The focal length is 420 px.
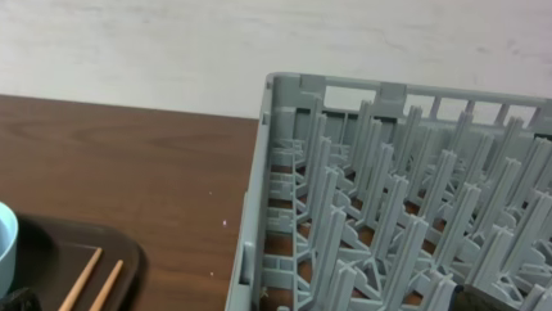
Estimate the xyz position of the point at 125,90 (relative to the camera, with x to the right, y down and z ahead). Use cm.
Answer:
(-22.2, -9.5, 59.6)

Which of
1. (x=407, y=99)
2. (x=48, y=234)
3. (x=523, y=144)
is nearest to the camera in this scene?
(x=48, y=234)

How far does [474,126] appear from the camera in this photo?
49.1 centimetres

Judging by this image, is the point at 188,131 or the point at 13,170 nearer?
the point at 13,170

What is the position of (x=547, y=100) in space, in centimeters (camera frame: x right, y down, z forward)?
(28.8, -5.8, 47.4)

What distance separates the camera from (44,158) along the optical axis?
45.3 cm

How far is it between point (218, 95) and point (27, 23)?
28.6cm

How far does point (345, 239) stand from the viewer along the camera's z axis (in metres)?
0.377

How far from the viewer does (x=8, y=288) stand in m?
0.269

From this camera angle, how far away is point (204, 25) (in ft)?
1.833

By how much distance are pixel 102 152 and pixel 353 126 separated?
12.06 inches

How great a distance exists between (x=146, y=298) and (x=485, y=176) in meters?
0.384

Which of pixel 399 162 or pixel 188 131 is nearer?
pixel 399 162

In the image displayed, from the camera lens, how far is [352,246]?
1.217ft

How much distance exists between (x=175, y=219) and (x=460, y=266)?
252mm

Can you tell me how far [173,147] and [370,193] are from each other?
246 mm

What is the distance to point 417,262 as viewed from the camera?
35.6cm

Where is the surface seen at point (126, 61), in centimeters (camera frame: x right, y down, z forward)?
(-21.3, -13.4, 57.8)

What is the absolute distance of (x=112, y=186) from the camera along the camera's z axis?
420 mm

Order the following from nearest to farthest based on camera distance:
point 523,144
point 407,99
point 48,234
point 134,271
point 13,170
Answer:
point 134,271 → point 48,234 → point 13,170 → point 523,144 → point 407,99

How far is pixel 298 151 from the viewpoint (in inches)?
19.97

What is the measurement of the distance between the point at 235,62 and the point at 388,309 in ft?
1.278

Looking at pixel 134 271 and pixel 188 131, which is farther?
pixel 188 131
